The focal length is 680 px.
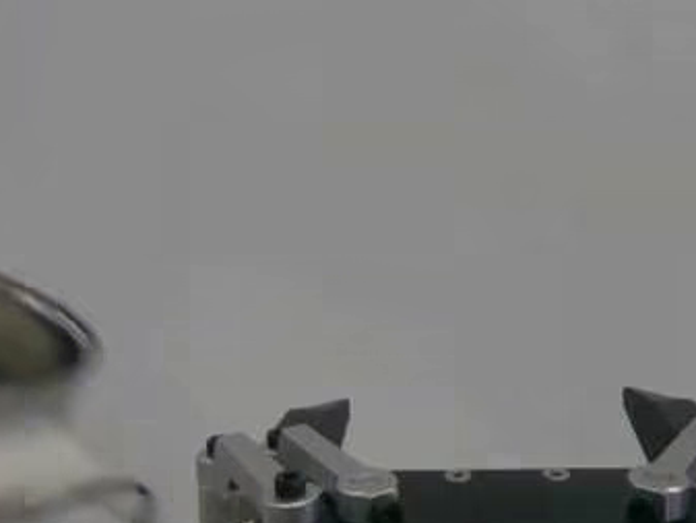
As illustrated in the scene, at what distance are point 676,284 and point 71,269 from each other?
1.979 feet

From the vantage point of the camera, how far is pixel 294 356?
65.3cm

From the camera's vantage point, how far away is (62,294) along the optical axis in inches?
30.08

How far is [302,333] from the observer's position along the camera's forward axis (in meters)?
0.656

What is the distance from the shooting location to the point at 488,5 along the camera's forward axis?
59.5 cm

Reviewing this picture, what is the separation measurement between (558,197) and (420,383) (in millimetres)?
201

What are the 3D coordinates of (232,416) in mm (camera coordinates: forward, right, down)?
(663, -104, 144)

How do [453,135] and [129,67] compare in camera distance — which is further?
[129,67]

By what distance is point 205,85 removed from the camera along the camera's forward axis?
2.386 ft

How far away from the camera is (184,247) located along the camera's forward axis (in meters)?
0.723

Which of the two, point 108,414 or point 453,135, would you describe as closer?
point 453,135

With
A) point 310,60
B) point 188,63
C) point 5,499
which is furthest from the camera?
point 188,63

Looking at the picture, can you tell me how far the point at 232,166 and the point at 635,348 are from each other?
1.402 ft

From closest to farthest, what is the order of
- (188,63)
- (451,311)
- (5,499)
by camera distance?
(5,499) → (451,311) → (188,63)

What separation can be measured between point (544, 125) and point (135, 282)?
44.0cm

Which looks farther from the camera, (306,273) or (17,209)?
(17,209)

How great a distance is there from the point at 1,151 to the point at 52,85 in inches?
3.65

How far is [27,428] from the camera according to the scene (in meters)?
0.362

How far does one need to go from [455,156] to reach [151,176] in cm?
33.1

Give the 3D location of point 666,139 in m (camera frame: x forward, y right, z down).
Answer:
(0.525, 0.262, -0.101)

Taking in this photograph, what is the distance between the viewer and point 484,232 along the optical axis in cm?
58.1

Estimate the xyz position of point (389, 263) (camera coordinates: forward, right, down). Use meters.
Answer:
(0.618, 0.039, 0.002)

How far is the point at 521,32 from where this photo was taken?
58.2 centimetres
